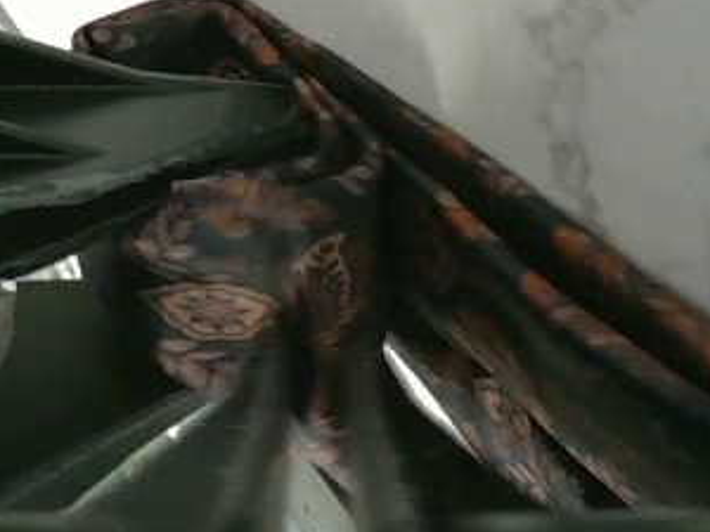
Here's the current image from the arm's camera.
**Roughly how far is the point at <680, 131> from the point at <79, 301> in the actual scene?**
11.7 centimeters.

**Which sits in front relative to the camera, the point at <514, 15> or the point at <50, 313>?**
The point at <514, 15>.

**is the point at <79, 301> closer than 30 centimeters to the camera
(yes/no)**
Yes.

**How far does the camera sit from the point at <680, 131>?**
8.8 centimeters.

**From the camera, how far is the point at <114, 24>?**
16.3 centimeters.

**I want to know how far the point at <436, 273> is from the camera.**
13.1 centimeters.

